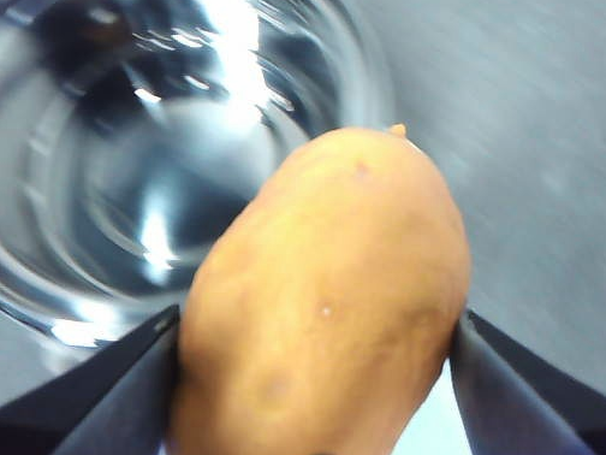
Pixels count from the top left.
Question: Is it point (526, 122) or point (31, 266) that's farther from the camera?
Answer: Point (526, 122).

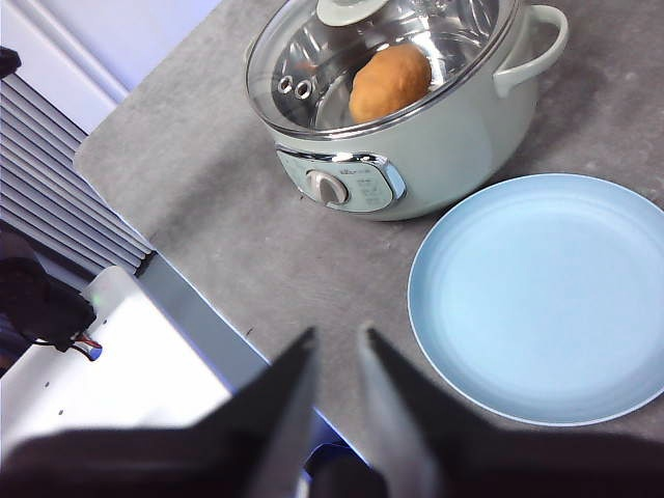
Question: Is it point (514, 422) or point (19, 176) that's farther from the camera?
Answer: Point (19, 176).

